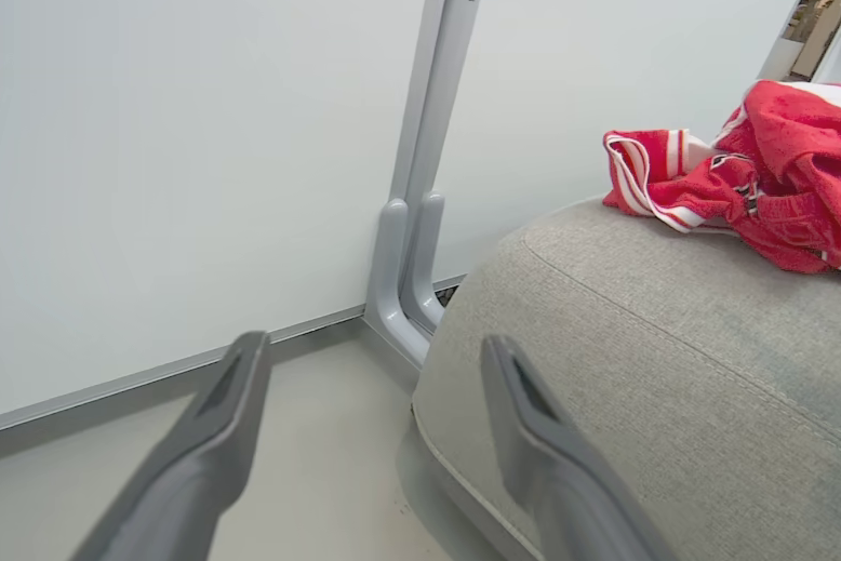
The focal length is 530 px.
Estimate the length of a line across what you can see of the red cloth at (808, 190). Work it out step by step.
Physical size ≈ 13.0 cm
Opposite edges: (793, 271), (828, 85)
Size in pixels = sqrt((828 - 793)^2 + (271 - 85)^2) = 189 px
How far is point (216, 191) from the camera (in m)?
0.493
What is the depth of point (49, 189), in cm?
40.4
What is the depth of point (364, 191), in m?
0.608
